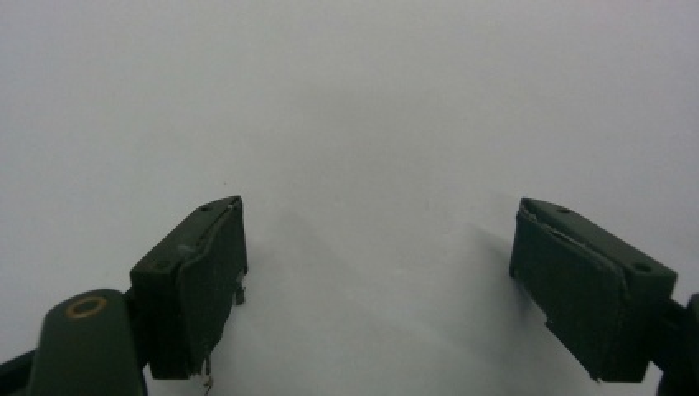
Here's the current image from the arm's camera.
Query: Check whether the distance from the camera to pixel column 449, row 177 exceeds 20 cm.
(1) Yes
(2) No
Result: 2
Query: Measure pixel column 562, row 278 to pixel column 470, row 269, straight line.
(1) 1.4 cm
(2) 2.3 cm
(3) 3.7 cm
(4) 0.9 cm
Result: 3
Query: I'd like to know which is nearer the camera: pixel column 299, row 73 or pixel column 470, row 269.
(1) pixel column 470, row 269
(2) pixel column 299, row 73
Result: 1
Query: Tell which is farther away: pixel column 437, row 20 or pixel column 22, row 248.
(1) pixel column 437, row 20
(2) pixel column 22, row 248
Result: 1
